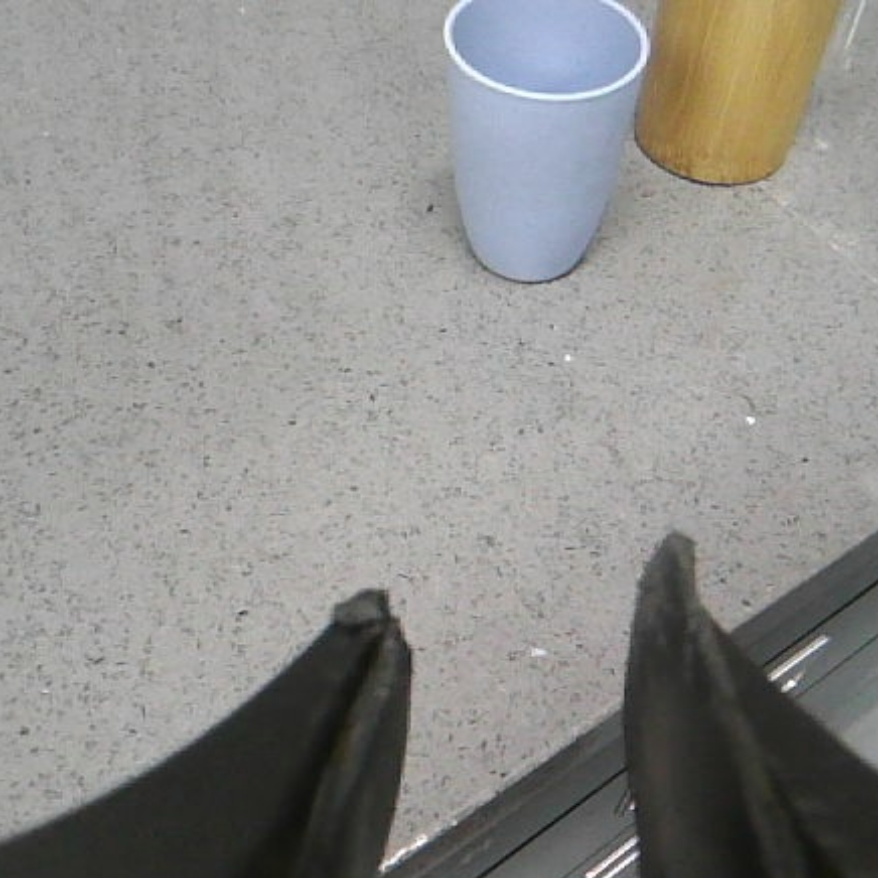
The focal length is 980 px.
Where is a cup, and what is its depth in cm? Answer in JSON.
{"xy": [526, 101], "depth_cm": 35.4}
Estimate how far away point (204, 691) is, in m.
0.324
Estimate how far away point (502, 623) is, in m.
0.347
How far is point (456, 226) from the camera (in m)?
0.466
